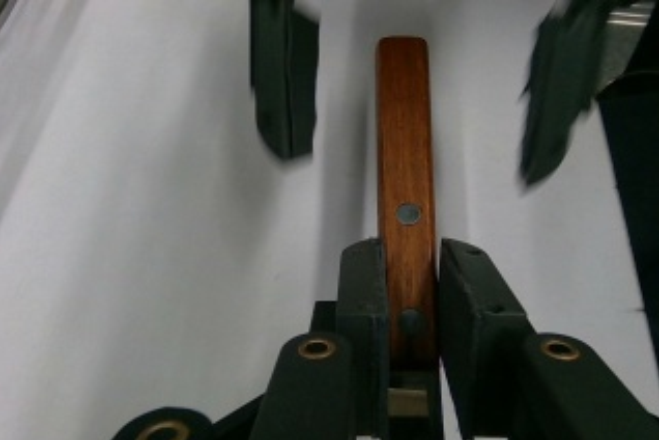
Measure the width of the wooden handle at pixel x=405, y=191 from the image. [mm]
12 mm
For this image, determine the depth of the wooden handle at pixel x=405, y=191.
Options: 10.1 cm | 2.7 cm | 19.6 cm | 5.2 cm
10.1 cm
